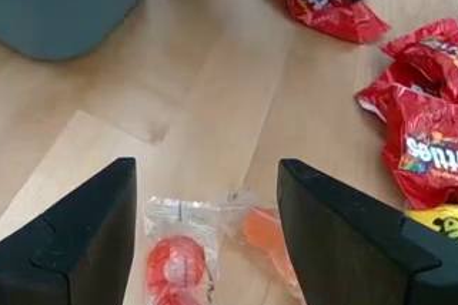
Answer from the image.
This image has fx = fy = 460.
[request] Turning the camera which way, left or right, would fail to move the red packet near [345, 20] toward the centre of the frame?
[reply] left
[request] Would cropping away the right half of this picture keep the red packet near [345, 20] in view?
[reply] no
